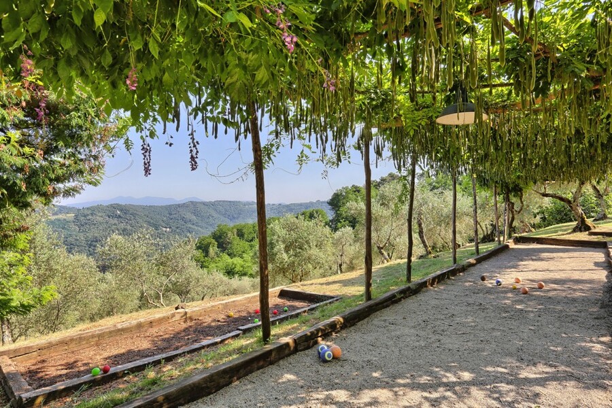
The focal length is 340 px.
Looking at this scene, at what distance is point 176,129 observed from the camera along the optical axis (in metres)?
2.77

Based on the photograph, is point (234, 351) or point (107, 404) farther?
point (234, 351)

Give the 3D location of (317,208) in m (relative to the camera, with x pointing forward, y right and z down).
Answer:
(45.19, 1.48, 0.58)

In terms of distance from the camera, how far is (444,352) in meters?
3.41

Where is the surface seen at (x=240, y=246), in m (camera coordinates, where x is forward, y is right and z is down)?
(43.09, -8.25, 5.34)

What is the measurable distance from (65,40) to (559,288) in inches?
298

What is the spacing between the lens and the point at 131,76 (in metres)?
1.64

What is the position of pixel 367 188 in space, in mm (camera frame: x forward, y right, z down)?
(5469, 982, -244)

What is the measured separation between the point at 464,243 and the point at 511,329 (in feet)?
73.7

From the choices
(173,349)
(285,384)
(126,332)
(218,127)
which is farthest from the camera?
(126,332)

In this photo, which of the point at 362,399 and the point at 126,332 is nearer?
the point at 362,399

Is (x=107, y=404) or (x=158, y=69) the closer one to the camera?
(x=158, y=69)

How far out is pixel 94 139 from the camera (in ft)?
22.8

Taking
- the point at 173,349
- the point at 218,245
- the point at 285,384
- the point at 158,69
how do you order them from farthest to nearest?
1. the point at 218,245
2. the point at 173,349
3. the point at 285,384
4. the point at 158,69

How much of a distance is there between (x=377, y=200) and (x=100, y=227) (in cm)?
3155

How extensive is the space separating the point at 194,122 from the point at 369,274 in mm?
3381

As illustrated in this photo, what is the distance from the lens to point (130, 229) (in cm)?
3244

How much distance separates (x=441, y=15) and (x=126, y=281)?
22125 mm

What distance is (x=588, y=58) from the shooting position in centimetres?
297

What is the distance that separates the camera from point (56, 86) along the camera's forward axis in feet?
5.93

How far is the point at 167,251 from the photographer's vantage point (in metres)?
20.5

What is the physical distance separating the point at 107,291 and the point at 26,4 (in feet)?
72.1

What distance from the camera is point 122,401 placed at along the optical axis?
101 inches
